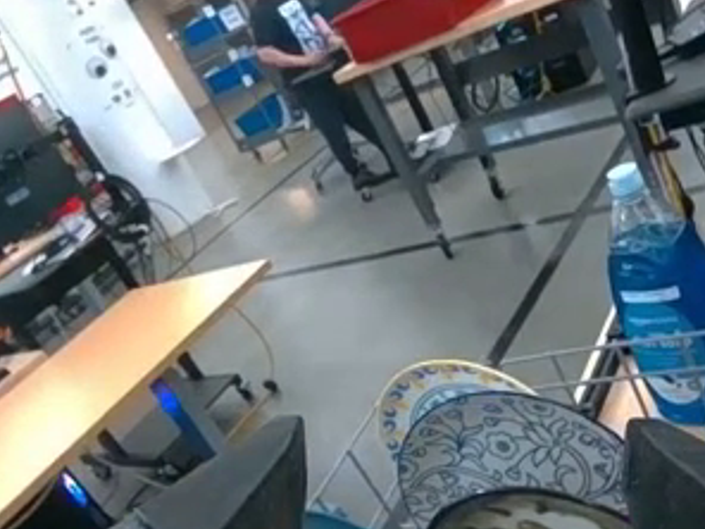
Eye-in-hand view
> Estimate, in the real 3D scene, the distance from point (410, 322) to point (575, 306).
My estimate is 76.1 centimeters.
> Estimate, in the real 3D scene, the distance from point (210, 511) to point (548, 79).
My estimate is 383.1 centimeters.
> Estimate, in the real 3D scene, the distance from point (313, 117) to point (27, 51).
My estimate is 174.9 centimeters.
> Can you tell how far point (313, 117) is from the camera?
Maybe 457.3 centimeters.
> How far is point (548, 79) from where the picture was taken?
Point (548, 79) sits about 367.5 centimeters away.
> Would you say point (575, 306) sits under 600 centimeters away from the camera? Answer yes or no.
Yes
